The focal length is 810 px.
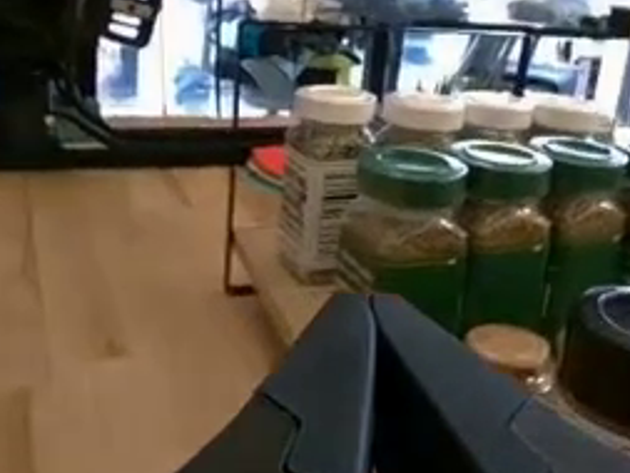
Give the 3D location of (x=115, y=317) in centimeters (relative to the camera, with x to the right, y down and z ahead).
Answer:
(-12.3, 4.9, 49.6)

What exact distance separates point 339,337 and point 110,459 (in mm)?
314

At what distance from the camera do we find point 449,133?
1.418 feet

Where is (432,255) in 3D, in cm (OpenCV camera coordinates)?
(4.7, 0.7, 32.7)

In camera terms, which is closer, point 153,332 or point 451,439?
point 451,439

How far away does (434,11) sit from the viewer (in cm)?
246.9

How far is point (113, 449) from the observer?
15.03 inches

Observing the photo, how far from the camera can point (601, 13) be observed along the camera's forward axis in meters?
2.929

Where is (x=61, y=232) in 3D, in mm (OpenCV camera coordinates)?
(-194, -3, 611)

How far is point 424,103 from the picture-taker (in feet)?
1.435

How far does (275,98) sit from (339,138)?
9.279ft

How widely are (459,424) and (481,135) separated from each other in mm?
392

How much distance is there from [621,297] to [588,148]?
0.164 meters

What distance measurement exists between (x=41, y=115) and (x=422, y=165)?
1.621 feet

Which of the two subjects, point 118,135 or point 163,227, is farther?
point 118,135

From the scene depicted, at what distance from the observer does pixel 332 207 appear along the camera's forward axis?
43.8cm

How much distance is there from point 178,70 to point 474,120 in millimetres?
2776

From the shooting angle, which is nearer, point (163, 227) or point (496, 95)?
point (496, 95)

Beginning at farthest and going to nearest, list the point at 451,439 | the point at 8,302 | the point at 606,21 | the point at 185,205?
1. the point at 606,21
2. the point at 185,205
3. the point at 8,302
4. the point at 451,439

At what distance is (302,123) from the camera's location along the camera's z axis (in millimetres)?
436

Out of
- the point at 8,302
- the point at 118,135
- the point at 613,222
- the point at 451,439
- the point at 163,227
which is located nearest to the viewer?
the point at 451,439

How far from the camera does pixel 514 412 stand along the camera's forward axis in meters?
0.072

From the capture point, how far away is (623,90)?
3844 millimetres
